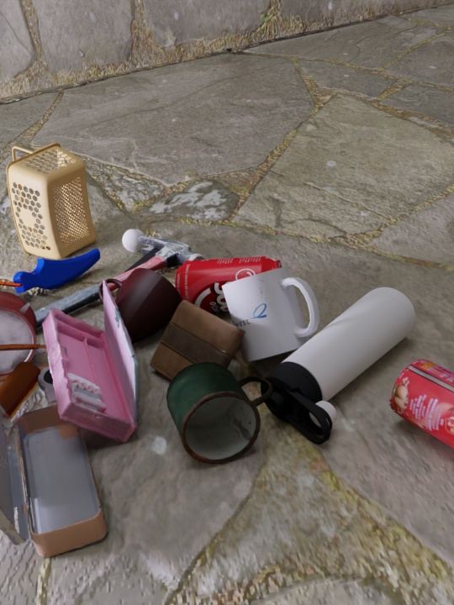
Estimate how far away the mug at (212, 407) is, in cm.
82.5
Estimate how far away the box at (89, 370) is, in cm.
94.2
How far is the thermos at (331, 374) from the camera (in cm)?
87.4
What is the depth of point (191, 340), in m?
0.93
